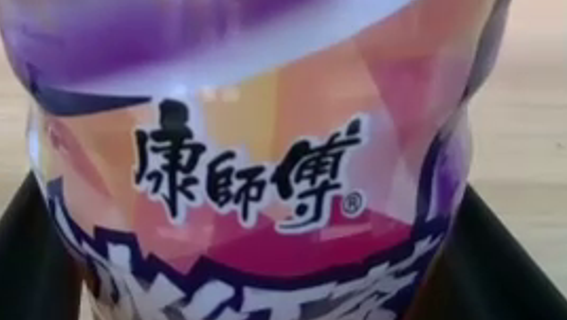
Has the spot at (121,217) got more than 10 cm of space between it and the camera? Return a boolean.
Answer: False
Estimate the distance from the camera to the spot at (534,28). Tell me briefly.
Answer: Its depth is about 43.4 cm.
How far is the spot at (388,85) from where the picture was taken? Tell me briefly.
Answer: Around 7.1 cm.
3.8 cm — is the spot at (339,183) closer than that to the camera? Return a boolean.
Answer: False
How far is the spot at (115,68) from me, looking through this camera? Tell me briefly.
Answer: 6.7 cm from the camera.
